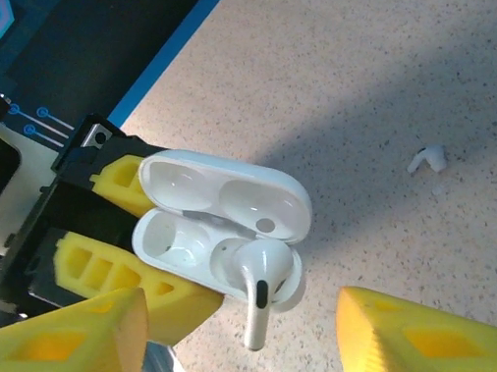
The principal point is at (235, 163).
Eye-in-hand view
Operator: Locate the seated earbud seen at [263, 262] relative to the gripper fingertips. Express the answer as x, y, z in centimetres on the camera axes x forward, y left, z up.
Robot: (1.8, -0.7, 0.6)
